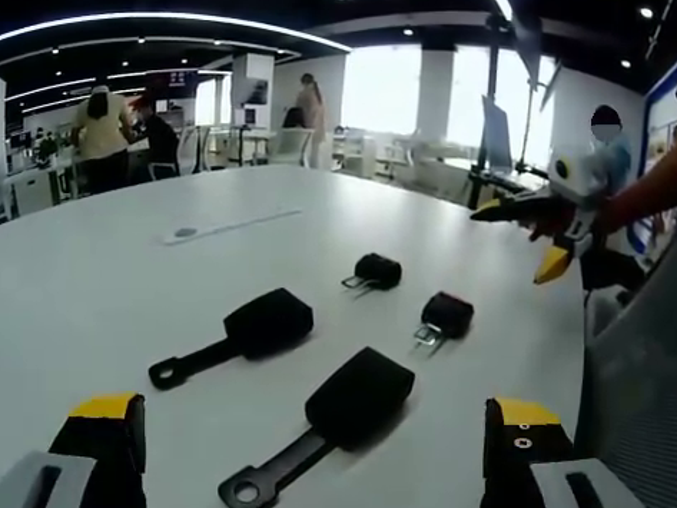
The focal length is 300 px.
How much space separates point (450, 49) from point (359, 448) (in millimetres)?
4783

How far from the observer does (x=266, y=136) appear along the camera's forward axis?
3.15 meters

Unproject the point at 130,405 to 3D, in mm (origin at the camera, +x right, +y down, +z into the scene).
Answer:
(-70, 53, 76)

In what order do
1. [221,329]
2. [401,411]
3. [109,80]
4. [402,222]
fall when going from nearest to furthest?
[401,411]
[221,329]
[402,222]
[109,80]

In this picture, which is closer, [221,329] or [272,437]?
[272,437]

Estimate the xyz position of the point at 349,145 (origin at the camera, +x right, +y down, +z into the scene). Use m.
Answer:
(0.184, -1.560, 4.166)

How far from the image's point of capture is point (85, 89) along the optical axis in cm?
354.5

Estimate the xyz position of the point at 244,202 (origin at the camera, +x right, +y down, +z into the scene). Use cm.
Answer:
(-21.0, -11.6, 64.8)

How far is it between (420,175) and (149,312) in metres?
3.59

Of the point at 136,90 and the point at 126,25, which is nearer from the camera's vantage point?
the point at 126,25

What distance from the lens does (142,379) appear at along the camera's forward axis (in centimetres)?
19.2

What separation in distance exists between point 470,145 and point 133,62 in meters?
6.20

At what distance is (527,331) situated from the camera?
30.0 centimetres

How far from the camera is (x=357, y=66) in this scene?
4.44 meters

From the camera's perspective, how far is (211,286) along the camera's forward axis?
33.4 cm

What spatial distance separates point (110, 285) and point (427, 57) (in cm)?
478.9

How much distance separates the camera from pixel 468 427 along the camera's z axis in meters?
0.19

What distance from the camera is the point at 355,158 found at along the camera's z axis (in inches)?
160.23

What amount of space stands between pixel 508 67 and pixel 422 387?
4.27 meters

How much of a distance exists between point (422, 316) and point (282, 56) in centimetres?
631.4

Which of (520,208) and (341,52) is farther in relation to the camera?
(341,52)

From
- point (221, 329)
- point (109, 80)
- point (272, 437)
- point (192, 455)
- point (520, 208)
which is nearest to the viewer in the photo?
point (192, 455)

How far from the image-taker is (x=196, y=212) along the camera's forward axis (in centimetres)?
56.9
